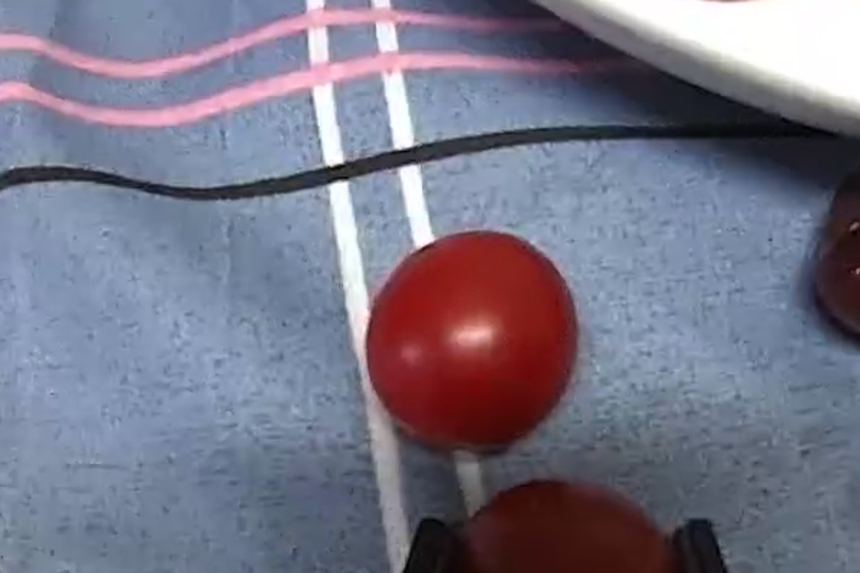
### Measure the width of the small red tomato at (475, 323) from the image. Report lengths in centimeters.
~3.0 cm

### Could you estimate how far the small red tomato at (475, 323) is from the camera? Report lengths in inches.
~4.7 in

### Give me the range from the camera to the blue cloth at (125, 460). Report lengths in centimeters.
~12.6 cm

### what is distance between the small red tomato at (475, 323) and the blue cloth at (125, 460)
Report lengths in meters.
~0.061 m

